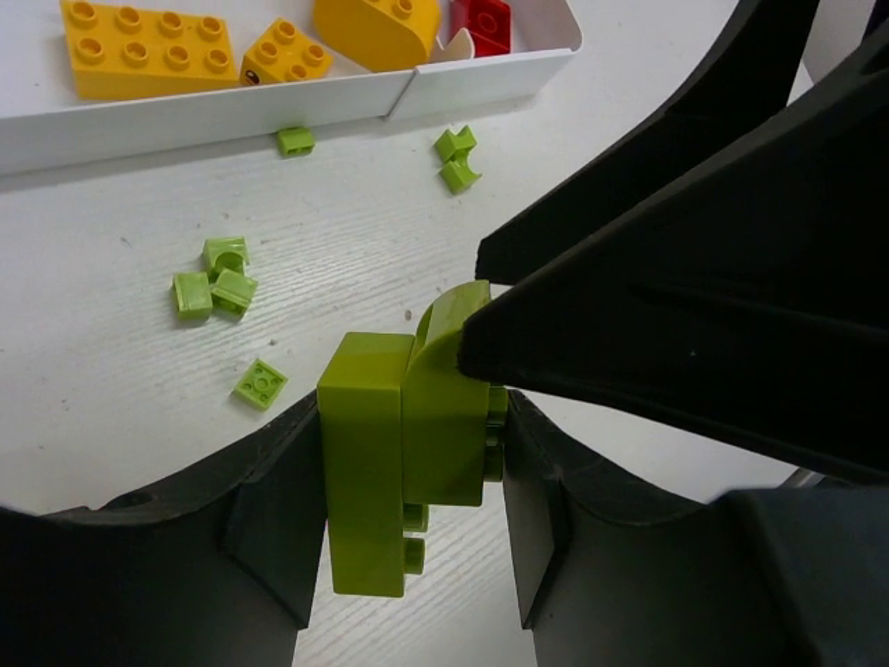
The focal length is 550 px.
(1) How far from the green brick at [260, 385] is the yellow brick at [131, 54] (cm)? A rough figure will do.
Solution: They're about 15 centimeters apart.
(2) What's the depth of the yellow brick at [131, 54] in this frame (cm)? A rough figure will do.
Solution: Depth: 22 centimeters.
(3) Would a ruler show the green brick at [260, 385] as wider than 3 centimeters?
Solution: No.
